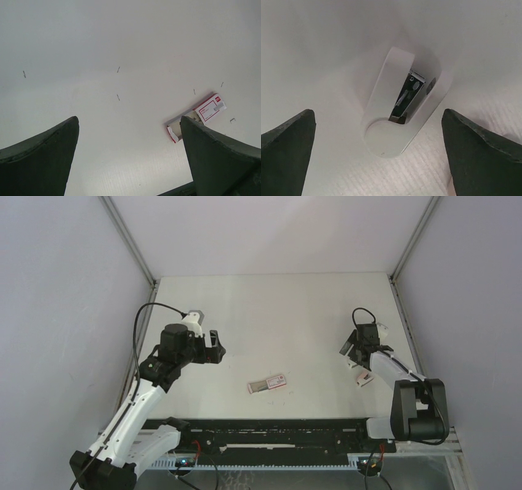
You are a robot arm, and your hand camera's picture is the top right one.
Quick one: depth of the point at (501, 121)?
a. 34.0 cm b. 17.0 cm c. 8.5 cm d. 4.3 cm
b. 17.0 cm
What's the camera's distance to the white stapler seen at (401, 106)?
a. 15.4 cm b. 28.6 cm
a. 15.4 cm
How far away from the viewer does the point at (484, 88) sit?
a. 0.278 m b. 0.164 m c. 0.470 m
b. 0.164 m
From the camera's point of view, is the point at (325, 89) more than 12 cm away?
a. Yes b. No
a. Yes
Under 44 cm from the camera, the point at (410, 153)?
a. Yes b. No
a. Yes
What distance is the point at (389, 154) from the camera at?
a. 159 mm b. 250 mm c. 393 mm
a. 159 mm
